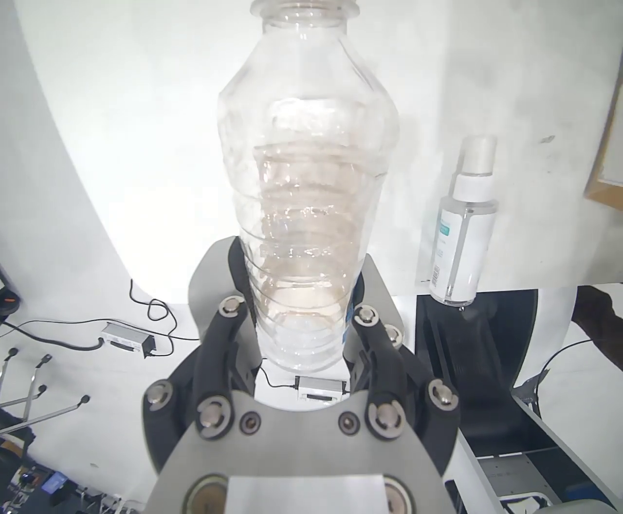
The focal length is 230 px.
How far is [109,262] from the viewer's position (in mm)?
1034

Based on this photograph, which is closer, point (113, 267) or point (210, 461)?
point (210, 461)

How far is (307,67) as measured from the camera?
0.062m

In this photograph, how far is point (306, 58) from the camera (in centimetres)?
6.2

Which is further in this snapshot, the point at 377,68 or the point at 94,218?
the point at 94,218

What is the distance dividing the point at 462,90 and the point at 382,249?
14.0 centimetres

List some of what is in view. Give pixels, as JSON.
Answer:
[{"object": "clear plastic bottle", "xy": [307, 160]}]

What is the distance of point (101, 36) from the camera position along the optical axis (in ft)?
0.537

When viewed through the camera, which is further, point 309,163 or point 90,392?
point 90,392

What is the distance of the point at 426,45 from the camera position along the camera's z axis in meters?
0.152

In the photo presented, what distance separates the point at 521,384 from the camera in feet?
2.183

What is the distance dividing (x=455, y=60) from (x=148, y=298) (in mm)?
1318

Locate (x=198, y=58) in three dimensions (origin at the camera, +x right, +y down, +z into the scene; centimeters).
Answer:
(-8.1, -15.4, 16.9)

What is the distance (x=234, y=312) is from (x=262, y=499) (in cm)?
5.4

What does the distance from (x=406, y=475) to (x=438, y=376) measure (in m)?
0.780

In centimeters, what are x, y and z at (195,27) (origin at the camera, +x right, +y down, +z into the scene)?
(-8.0, -17.1, 15.9)

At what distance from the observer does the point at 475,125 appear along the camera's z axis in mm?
172

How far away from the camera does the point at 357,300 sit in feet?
0.353
